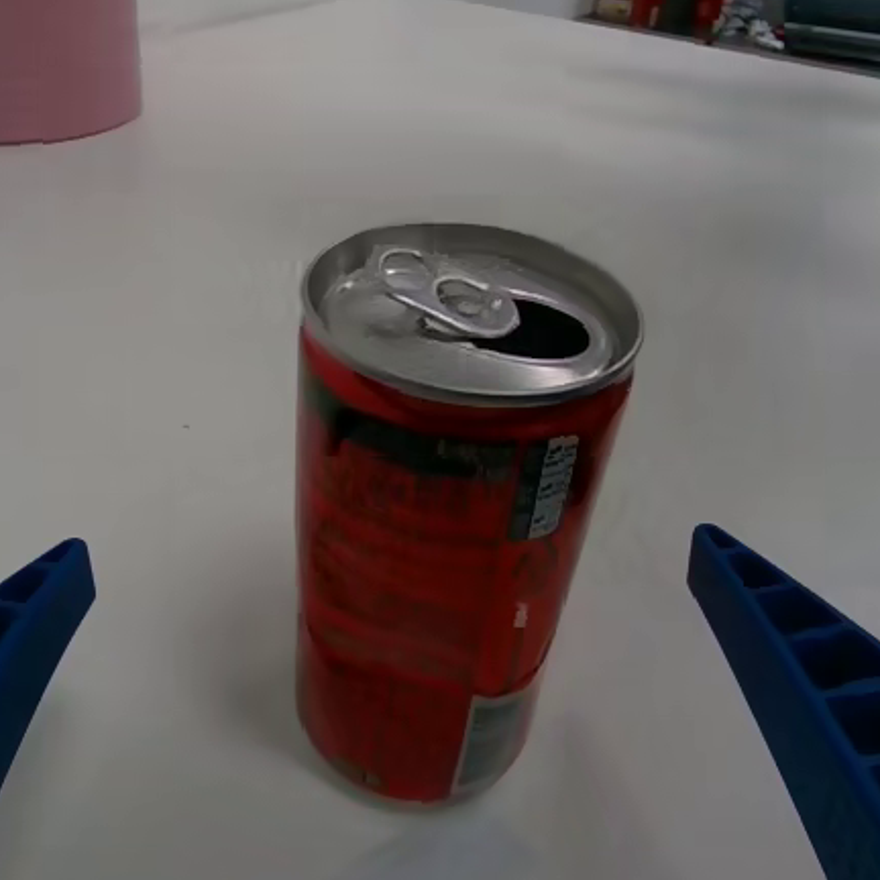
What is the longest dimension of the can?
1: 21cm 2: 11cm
2
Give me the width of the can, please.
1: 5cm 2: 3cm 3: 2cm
1
